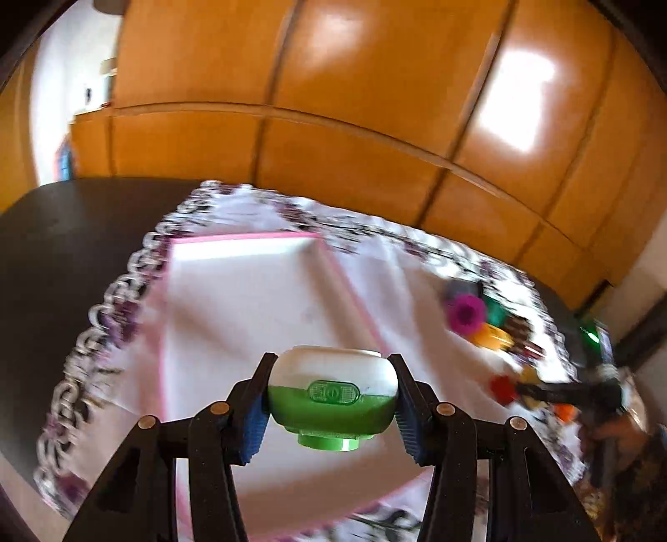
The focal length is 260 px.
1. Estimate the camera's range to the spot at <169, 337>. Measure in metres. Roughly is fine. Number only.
0.19
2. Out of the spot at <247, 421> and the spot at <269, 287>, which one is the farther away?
spot at <269, 287>
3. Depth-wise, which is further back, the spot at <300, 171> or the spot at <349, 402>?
spot at <300, 171>
